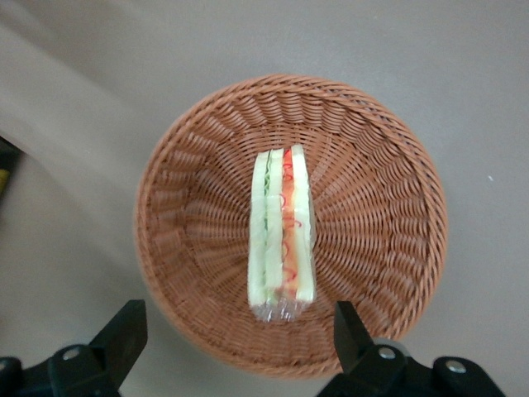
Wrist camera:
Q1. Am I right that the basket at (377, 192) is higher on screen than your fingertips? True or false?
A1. True.

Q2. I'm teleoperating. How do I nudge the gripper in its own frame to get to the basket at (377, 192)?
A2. 123 millimeters right; 36 millimeters up; 163 millimeters forward.

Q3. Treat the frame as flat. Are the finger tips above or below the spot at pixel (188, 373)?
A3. Above.

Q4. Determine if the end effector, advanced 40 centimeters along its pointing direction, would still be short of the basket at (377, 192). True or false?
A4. False.

